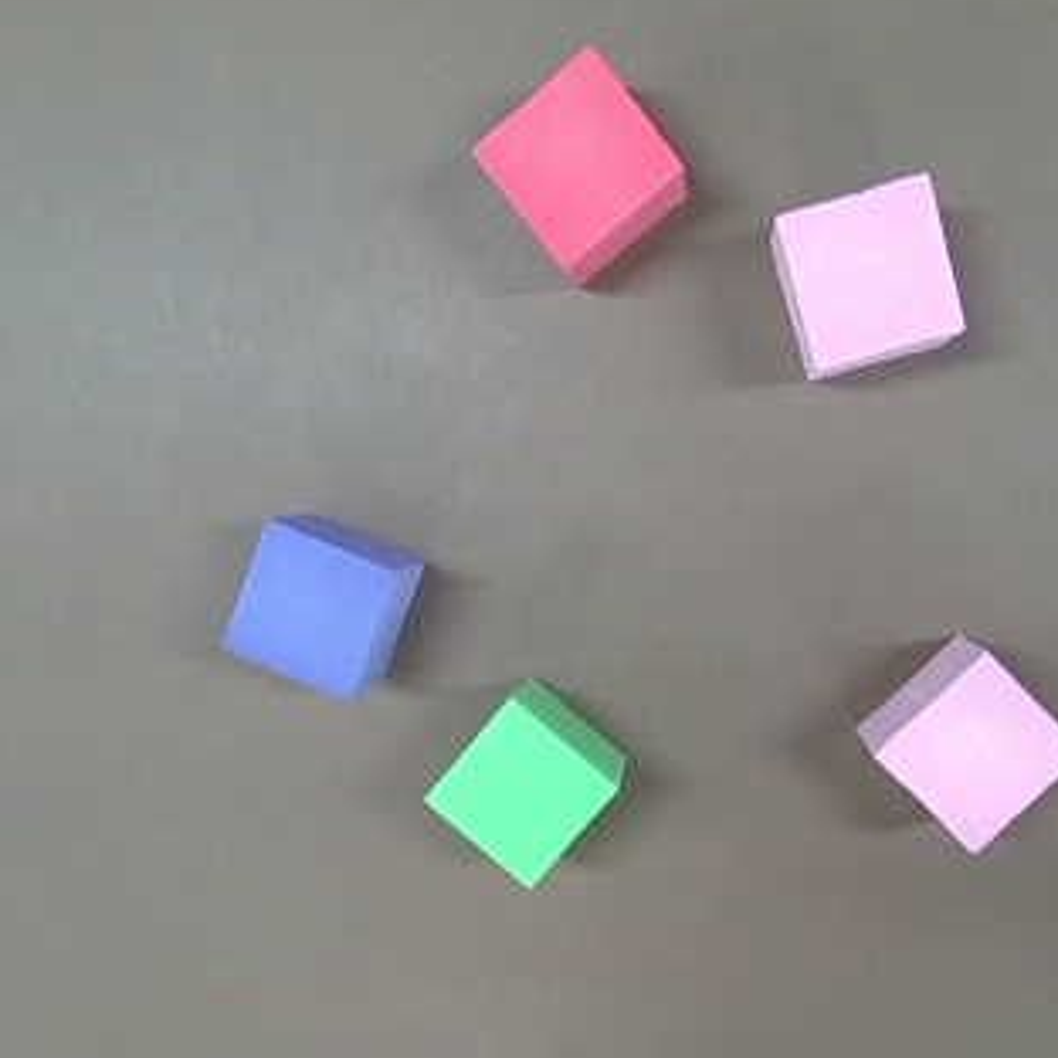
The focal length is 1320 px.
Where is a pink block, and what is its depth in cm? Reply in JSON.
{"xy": [581, 167], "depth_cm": 51.4}
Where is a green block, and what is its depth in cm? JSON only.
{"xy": [530, 781], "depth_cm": 55.6}
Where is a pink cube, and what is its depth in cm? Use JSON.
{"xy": [968, 737], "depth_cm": 53.9}
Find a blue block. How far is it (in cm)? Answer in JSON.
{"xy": [327, 595], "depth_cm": 55.0}
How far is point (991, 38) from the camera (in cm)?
54.8
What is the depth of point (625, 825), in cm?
61.9
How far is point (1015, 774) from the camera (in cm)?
53.9
